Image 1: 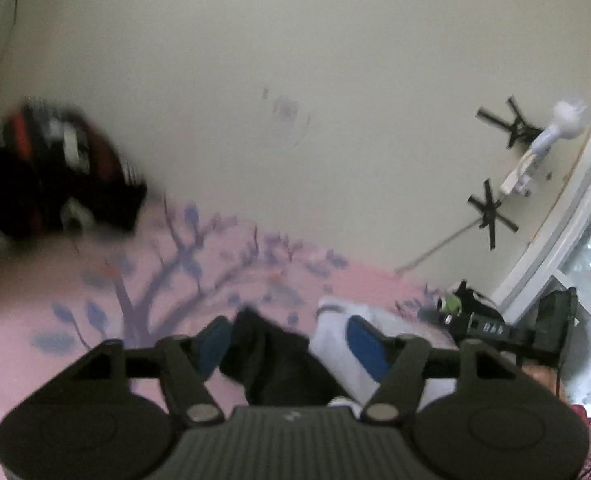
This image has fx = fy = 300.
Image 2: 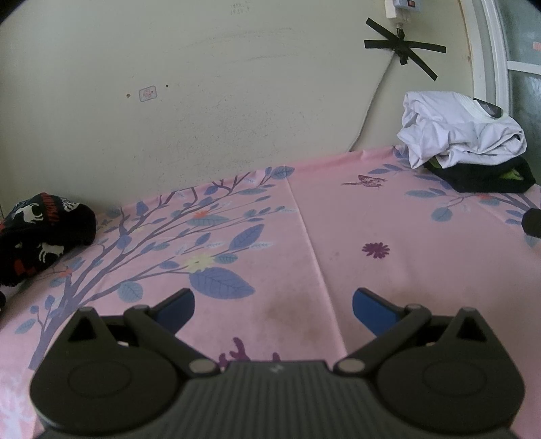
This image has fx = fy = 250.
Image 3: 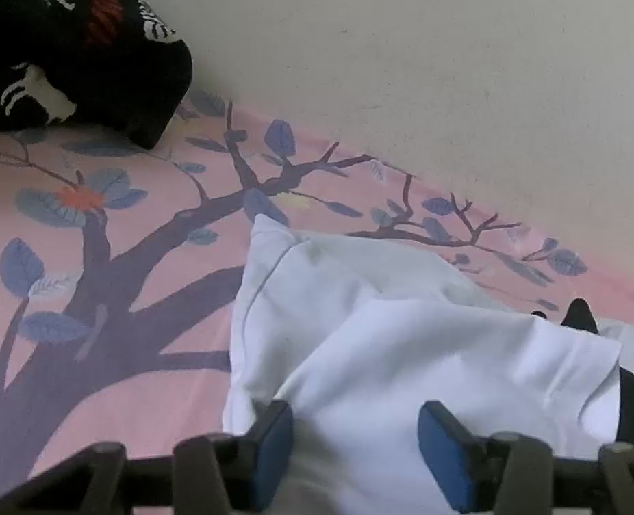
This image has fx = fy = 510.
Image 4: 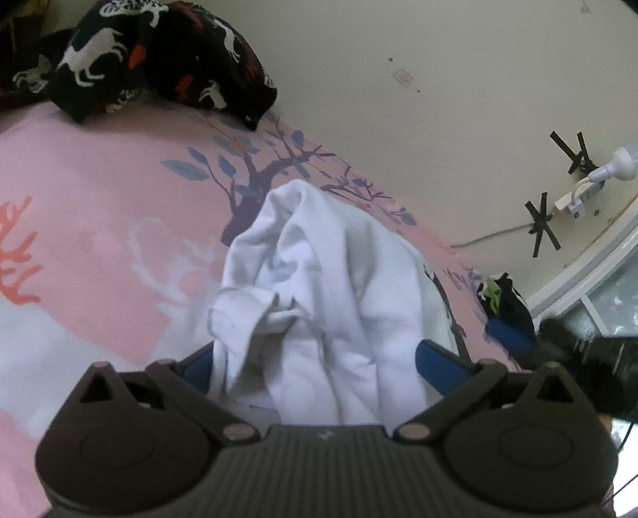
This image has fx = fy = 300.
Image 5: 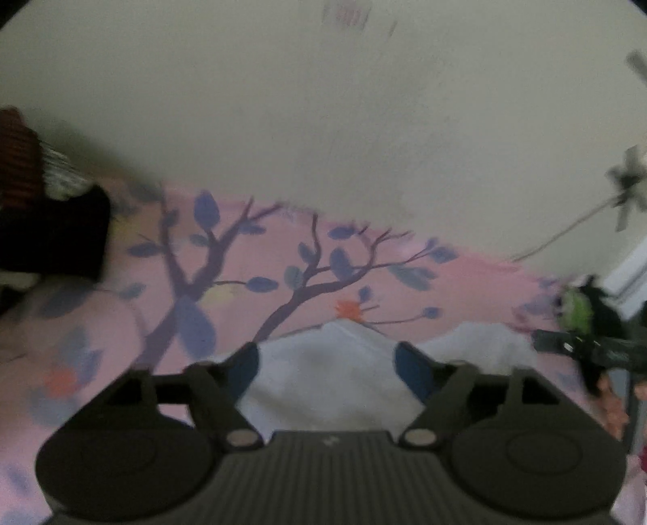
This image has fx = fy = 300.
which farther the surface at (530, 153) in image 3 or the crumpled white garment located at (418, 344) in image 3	surface at (530, 153) in image 3
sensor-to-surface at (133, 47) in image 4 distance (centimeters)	16
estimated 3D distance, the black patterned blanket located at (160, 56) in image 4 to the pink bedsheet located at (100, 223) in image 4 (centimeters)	19
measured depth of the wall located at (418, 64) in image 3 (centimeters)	39
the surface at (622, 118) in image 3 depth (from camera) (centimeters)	38
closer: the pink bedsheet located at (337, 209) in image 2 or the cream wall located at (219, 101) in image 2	pink bedsheet
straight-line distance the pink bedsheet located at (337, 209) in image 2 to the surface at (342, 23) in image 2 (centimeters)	37
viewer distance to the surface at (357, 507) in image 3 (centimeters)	14
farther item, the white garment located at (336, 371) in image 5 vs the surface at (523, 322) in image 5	surface at (523, 322) in image 5
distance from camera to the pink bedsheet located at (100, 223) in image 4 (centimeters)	14
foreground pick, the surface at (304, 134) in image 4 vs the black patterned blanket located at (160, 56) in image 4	black patterned blanket located at (160, 56) in image 4
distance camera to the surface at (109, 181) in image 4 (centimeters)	16
